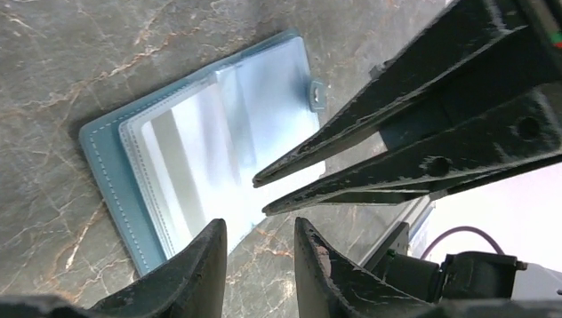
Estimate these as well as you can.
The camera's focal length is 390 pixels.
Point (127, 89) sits 158 mm from the camera.
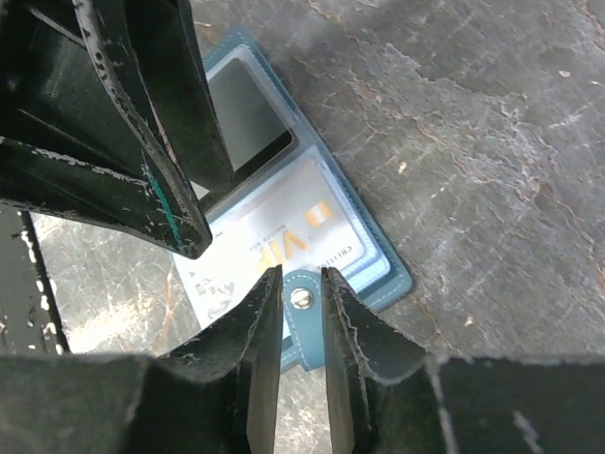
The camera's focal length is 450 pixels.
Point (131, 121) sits 127 mm from the camera.
